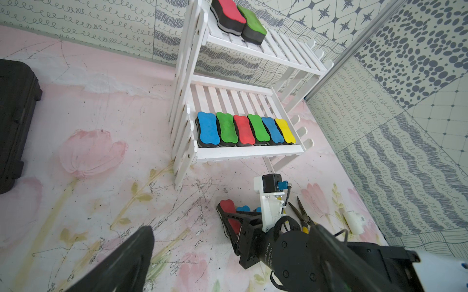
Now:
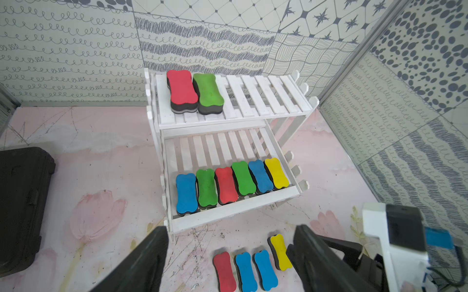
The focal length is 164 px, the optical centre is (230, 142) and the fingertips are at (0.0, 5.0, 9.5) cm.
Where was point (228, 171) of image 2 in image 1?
[245, 119]
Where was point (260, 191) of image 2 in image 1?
[273, 141]
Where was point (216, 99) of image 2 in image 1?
[260, 28]
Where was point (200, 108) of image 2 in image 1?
[245, 32]
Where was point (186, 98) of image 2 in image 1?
[236, 17]
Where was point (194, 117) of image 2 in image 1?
[239, 40]
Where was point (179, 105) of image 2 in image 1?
[229, 21]
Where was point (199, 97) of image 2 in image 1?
[246, 21]
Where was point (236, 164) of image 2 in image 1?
[251, 116]
